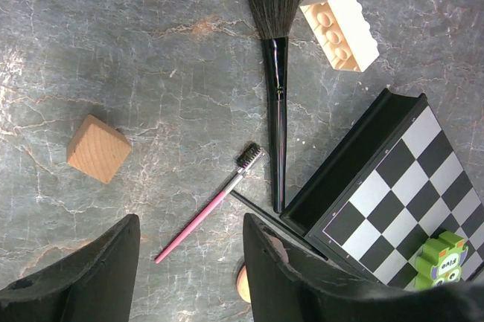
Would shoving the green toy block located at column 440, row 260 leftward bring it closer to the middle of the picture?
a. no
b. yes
b
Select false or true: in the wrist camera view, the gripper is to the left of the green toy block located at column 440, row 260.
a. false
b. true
b
